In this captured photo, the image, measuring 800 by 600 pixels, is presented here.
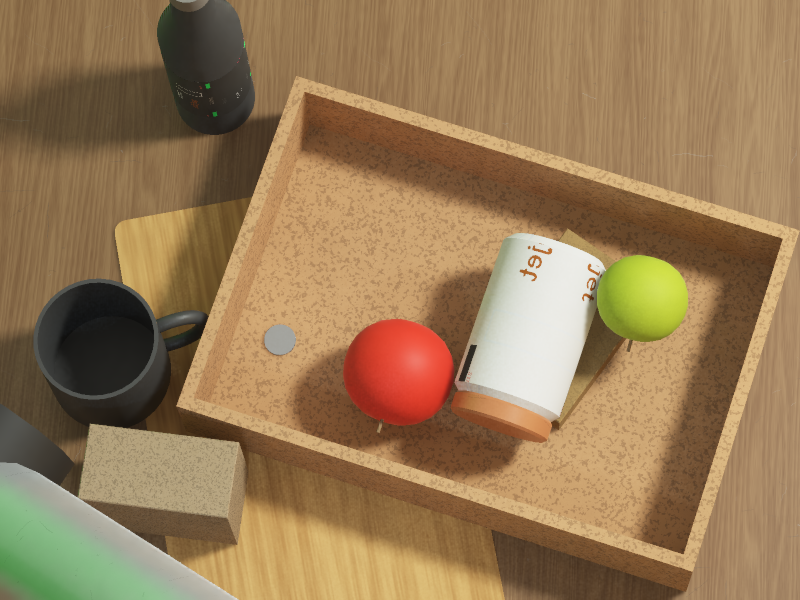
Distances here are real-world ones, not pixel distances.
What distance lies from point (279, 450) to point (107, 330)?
167mm

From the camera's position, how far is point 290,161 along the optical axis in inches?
90.44

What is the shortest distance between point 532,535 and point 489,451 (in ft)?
0.250

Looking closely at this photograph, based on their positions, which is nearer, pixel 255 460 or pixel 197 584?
pixel 197 584

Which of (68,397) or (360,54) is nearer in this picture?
(68,397)

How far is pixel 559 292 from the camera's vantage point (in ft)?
7.191

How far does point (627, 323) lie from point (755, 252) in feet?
0.474

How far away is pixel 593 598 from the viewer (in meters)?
2.232

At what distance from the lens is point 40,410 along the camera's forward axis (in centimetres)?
228.1

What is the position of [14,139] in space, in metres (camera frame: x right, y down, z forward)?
(-0.289, -0.120, 2.340)

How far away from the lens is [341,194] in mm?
2316

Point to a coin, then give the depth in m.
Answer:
[279,339], 2.284 m

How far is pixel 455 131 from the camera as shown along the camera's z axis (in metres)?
2.251

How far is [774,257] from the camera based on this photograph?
2.269m

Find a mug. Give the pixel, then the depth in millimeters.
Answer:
(108,351), 2286 millimeters

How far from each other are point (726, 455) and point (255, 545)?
34.6 cm

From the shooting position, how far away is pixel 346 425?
2.267 metres

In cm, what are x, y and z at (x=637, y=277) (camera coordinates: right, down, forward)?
(16.6, -1.6, 217.7)
